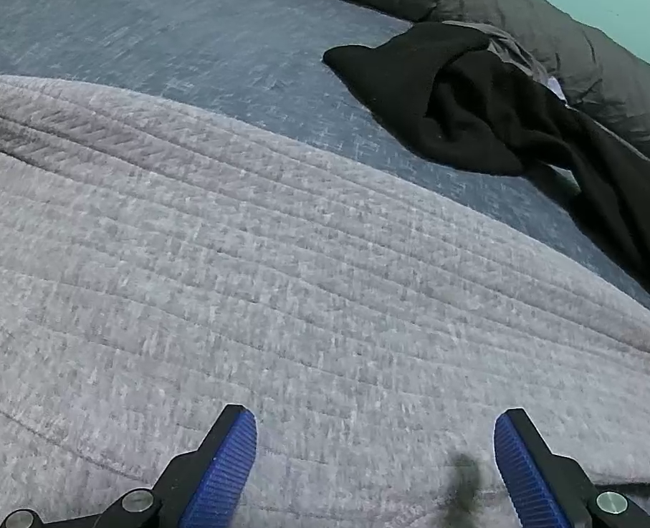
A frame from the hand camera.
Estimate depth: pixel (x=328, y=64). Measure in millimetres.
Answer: 377 millimeters.
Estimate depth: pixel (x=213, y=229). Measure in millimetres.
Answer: 181 millimeters.
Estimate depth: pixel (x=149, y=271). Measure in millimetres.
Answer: 157 millimeters.
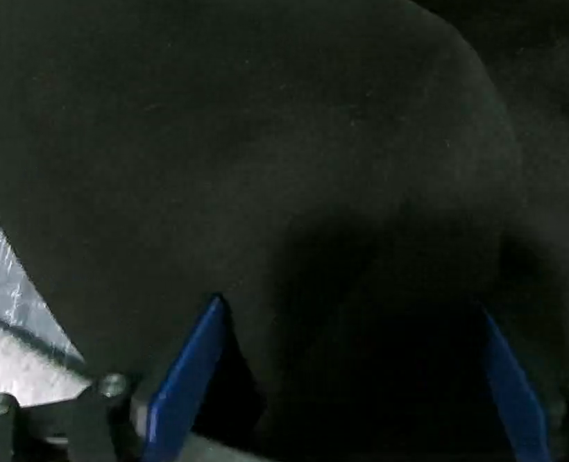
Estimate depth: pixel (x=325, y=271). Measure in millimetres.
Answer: 109 millimeters.
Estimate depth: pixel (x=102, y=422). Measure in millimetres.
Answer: 69 millimeters.
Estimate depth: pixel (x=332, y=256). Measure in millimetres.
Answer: 109 millimeters.
